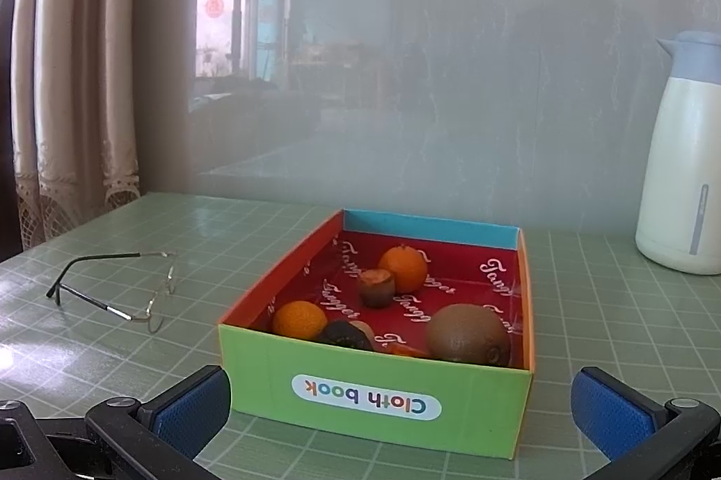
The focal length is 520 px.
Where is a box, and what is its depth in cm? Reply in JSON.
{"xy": [376, 407], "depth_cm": 25.4}
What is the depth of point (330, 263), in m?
0.452
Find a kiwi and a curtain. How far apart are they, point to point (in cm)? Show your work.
Kiwi: pixel (468, 332), depth ~ 30.4 cm
Curtain: pixel (69, 8), depth ~ 58.3 cm
Offset in the image plane ~ 65.5 cm
Depth offset = 58.3 - 30.4 = 27.9 cm
Distance = sqrt(offset in the image plane**2 + depth offset**2) = sqrt(65.5**2 + 27.9**2) = 71.2 cm
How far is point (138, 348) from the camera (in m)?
0.330
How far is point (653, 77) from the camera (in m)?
0.574
